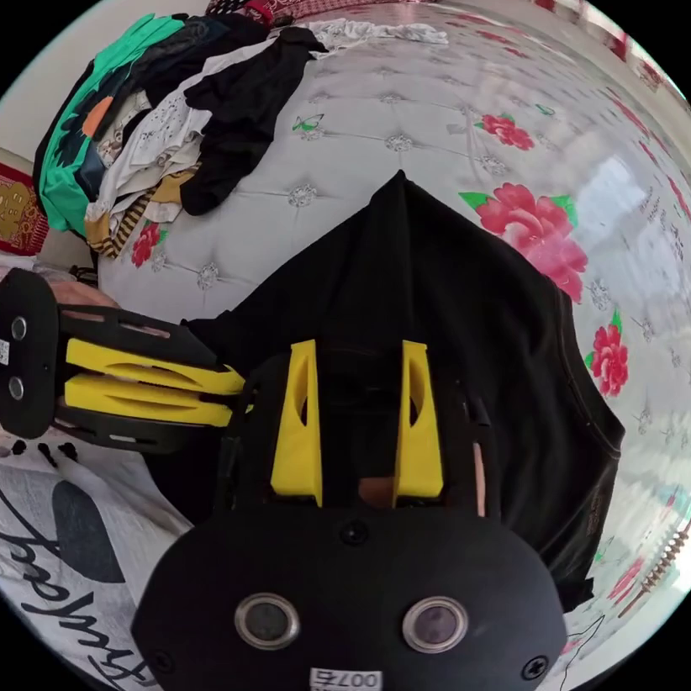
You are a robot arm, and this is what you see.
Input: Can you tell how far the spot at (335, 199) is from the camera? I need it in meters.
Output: 0.230
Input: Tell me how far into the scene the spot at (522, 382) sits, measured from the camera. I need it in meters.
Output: 0.159
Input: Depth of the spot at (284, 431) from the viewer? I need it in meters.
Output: 0.074
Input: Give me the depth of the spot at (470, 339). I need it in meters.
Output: 0.172
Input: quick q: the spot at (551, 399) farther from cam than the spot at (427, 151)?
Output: nope
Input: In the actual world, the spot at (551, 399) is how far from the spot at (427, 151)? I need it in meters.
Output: 0.296
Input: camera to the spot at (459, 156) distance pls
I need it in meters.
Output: 0.212
